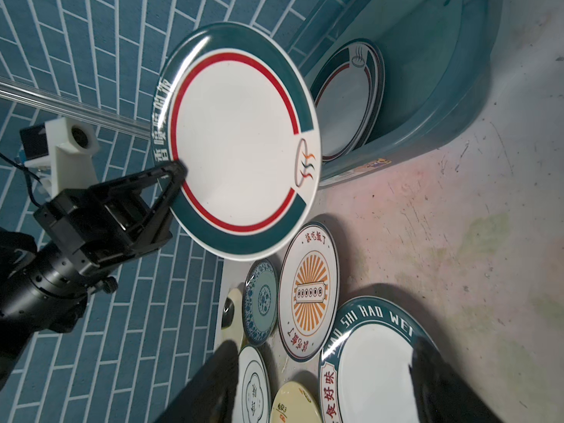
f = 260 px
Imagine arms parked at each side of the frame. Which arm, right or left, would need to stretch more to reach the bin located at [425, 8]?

Left

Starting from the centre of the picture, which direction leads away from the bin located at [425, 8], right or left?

Left

